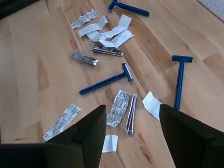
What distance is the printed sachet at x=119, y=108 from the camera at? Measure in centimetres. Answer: I'd say 28.7 centimetres.
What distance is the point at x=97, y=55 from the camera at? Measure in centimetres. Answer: I'd say 36.4 centimetres.
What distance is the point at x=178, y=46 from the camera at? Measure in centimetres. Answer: I'd say 32.0 centimetres.
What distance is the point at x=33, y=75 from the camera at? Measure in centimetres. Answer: I'd say 38.7 centimetres.
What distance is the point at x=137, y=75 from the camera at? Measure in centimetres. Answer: I'd say 31.5 centimetres.
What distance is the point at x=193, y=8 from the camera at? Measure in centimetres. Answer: I'd say 35.4 centimetres.
